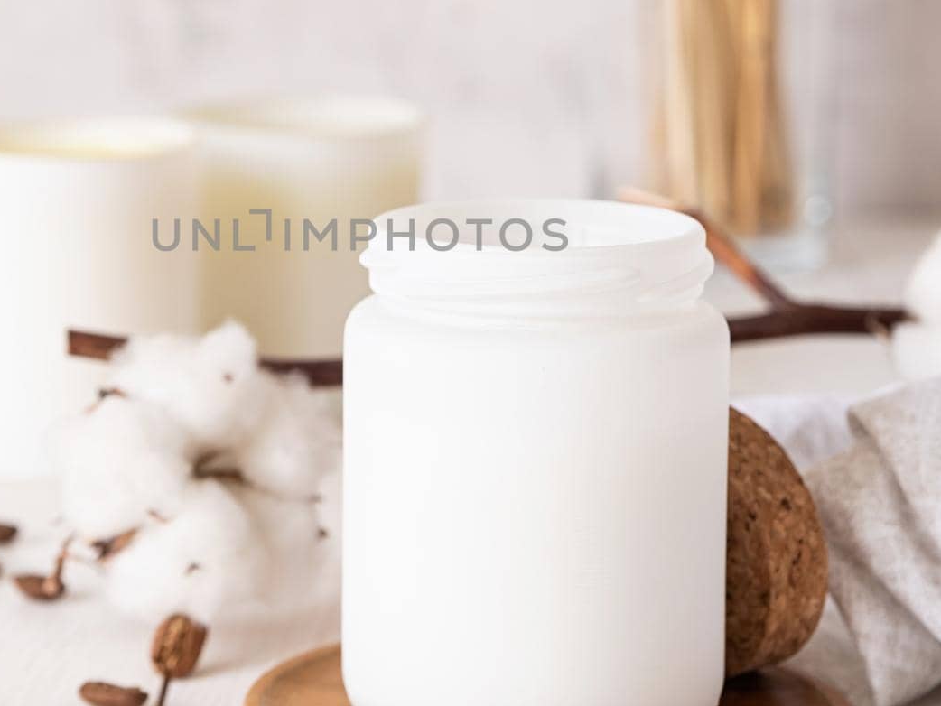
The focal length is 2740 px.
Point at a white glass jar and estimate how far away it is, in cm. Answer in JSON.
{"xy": [537, 482], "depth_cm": 47.1}
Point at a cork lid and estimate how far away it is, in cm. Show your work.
Location: (770, 554)
Endpoints: (752, 422), (773, 661)
Apparent span = sqrt((773 - 752)^2 + (661 - 422)^2) = 240 px
Real span: about 4.5 cm
Distance from the camera = focal length * real span / apparent span = 2740 * 4.5 / 240 = 51.4 cm
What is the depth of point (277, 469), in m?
0.574
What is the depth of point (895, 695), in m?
0.521
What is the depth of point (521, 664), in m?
0.474
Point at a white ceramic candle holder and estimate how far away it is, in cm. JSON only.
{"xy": [42, 270], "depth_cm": 68.6}
